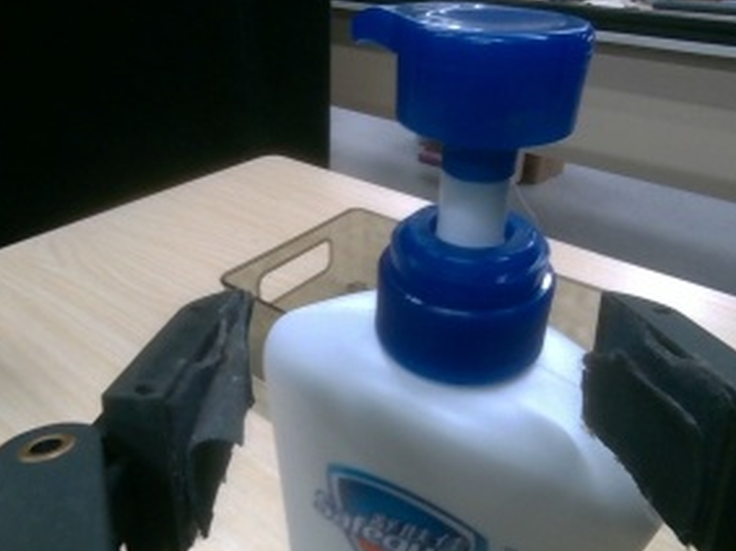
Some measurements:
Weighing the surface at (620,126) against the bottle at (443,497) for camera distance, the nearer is the bottle at (443,497).
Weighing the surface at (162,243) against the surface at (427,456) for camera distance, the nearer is the surface at (427,456).
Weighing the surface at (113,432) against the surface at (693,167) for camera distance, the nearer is the surface at (113,432).
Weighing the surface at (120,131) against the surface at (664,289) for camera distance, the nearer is the surface at (664,289).
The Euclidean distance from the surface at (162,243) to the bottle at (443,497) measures twenty-one inches.
